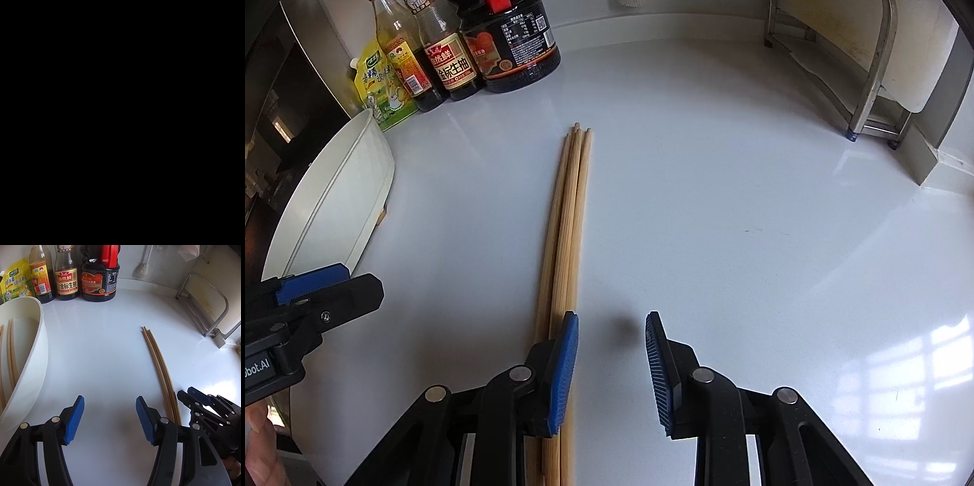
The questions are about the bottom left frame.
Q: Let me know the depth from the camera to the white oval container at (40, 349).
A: about 11.6 centimetres
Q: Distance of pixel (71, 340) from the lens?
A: about 20.4 centimetres
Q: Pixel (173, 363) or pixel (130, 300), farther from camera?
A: pixel (130, 300)
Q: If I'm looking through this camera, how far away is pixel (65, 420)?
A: about 7.1 centimetres
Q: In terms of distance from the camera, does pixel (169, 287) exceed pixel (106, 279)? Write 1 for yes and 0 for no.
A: 1
